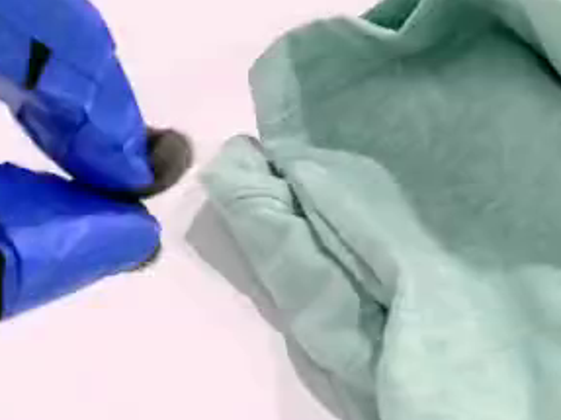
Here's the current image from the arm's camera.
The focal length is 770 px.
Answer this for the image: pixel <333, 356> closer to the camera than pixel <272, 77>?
Yes
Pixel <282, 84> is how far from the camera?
16.3 centimeters
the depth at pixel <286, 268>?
14.6 centimeters
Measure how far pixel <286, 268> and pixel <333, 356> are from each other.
2.0 centimeters
